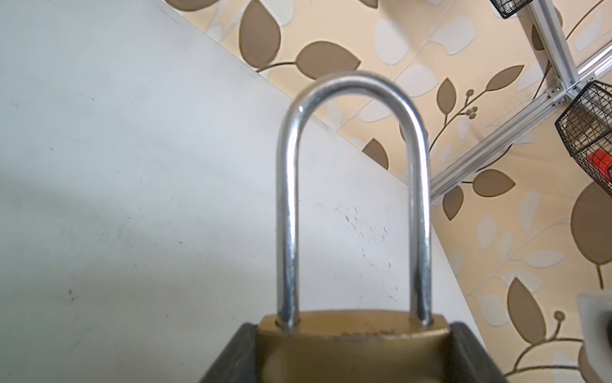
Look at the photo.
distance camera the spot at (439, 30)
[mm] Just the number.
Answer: 501
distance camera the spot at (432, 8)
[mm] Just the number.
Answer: 474
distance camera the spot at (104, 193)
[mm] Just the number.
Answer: 235
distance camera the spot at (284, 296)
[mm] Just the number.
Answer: 90
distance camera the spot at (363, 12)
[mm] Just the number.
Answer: 476
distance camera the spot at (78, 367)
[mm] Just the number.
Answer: 178
